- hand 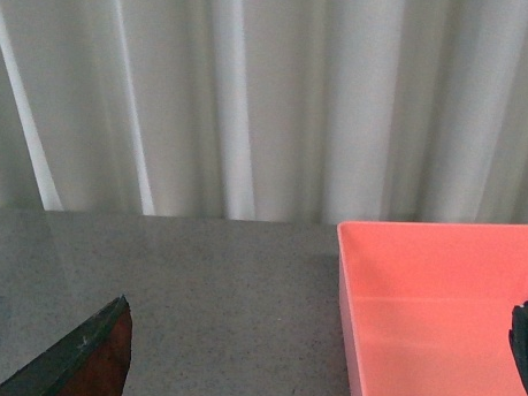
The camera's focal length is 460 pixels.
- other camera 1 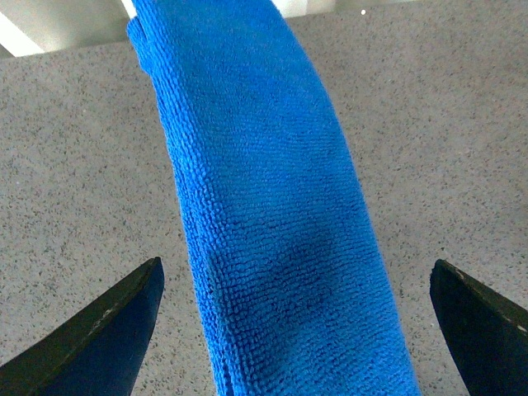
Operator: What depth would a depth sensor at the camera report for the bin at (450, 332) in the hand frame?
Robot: 49.2 cm
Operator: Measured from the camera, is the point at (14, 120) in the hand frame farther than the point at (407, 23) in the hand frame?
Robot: yep
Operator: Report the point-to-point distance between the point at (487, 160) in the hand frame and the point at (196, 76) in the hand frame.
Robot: 42.3 cm
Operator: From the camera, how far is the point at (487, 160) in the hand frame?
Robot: 61.6 cm
